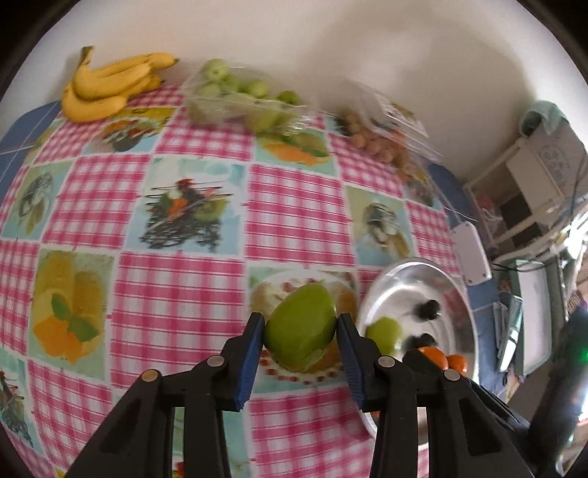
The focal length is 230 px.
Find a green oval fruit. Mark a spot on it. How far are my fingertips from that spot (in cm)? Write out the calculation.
Where the fingertips would meet: at (297, 317), depth ≈ 13.1 cm
Green oval fruit: at (298, 332), depth ≈ 10.6 cm
Ahead = object depth - fingertip depth = 10.6 - 13.1 = -2.5 cm
Right of the fingertips ≈ 0.1 cm
Down from the fingertips ≈ 0.1 cm
Distance = sqrt(ahead^2 + right^2 + down^2) = sqrt((-2.5)^2 + 0.1^2 + 0.1^2) = 2.5 cm
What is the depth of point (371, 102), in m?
0.284
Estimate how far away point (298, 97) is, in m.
0.285
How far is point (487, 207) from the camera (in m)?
0.477
